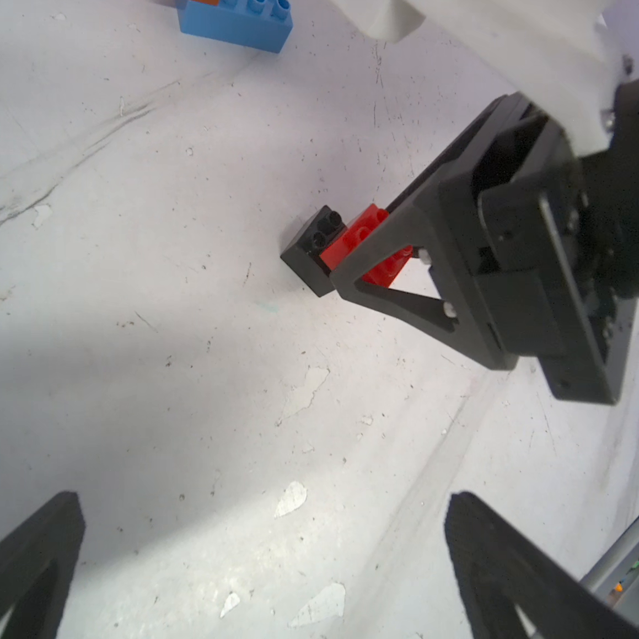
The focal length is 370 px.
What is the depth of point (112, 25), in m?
0.19
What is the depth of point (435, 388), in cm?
22.8
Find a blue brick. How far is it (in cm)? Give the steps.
Position in the image: (235, 26)
Opposite edges: (178, 15), (290, 15)
Size in pixels = 290 − 178 = 112 px
Real size ≈ 6.4 cm
Depth = focal length × real size ÷ size in pixels = 370 × 6.4 ÷ 112 = 21.1 cm
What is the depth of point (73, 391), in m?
0.15
